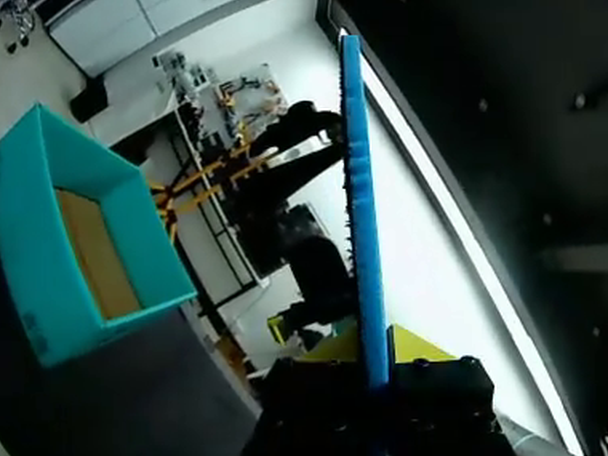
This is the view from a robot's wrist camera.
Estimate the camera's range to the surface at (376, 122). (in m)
3.30
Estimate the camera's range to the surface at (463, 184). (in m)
2.90
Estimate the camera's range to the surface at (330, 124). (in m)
2.27
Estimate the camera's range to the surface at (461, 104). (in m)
2.94
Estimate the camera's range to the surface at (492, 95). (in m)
2.54
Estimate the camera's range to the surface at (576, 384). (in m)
2.66
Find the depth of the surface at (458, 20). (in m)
2.35
